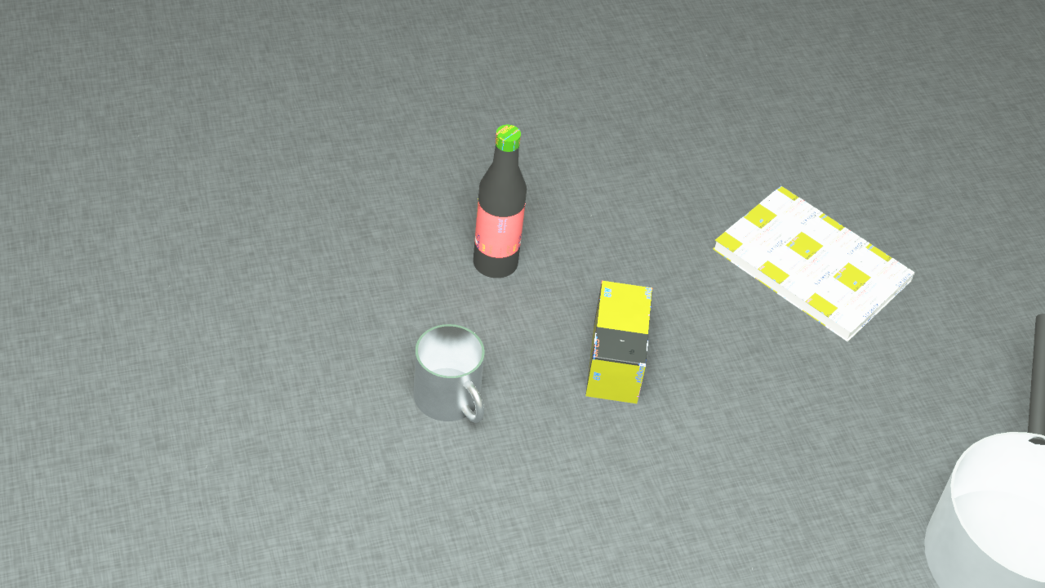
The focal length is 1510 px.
Q1. Depth of the point at 495,221 from the viewer (meters)? Number only.
A1. 1.91

Q2. Give me the range from the camera to the mug at 449,359. (in meters) Number only.
A2. 1.86

Q3. Give me the range from the camera to the box at 620,342. (in meters) Number only.
A3. 1.83

Q4. Along the viewing direction, how far away is the bottle at 500,208 (meters)? Number only.
A4. 1.89

